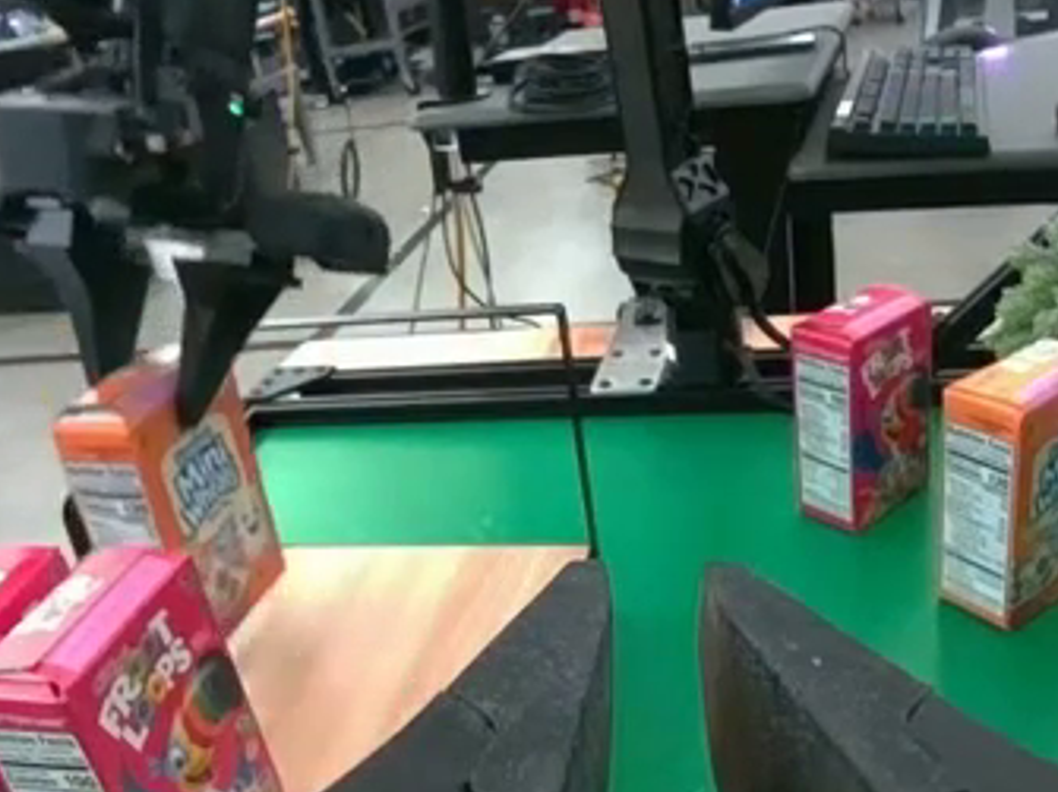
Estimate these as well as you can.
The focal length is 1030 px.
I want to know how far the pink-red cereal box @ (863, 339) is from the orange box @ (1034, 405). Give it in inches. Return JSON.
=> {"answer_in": 4.4}
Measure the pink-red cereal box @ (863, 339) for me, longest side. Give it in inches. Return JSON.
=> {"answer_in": 5.3}
